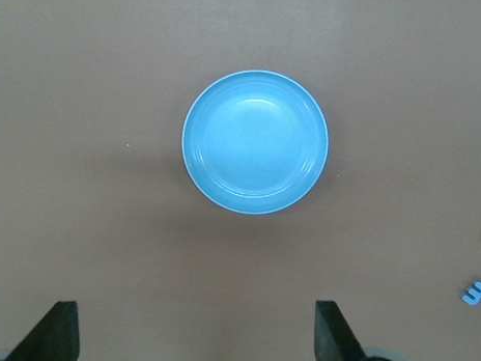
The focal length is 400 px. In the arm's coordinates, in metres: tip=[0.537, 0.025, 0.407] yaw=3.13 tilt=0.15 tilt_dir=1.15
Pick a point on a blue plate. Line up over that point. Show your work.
Blue plate: at (255, 132)
Going straight down, the gripper lands at: (232, 137)
Offset right in the image ~ 0.032 m
Offset up in the image ~ 0.006 m
Image right, in the arm's axes = (cos(yaw), sin(yaw)) = (cos(3.13), sin(3.13)) = (-1.000, 0.012)
Image up, in the arm's axes = (-sin(yaw), cos(yaw)) = (-0.012, -1.000)
Move = offset right * image right + offset up * image up = 0.032 * (-1.000, 0.012) + 0.006 * (-0.012, -1.000) = (-0.032, -0.006) m
New position = tip + move = (0.537, 0.025) + (-0.032, -0.006) = (0.505, 0.019) m
Distance to move = sqrt((-0.032)**2 + (-0.006)**2) = 0.033 m
Lined up already (within 0.02 m)? 0.033 >= 0.02, so no
